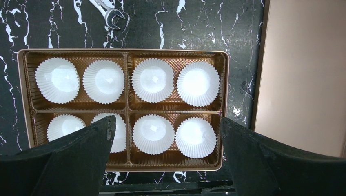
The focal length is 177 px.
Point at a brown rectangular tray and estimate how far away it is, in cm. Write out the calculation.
Location: (127, 81)
Edges: (24, 110), (226, 110)
Size in pixels = 226 - 24 = 202 px
Real size ≈ 32.3 cm
Depth = focal length × real size / size in pixels = 177 × 32.3 / 202 = 28.3 cm
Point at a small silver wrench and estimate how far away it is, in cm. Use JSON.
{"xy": [111, 14], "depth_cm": 30.4}
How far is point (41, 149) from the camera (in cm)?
7.9
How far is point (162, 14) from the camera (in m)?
0.306
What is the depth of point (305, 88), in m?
0.334
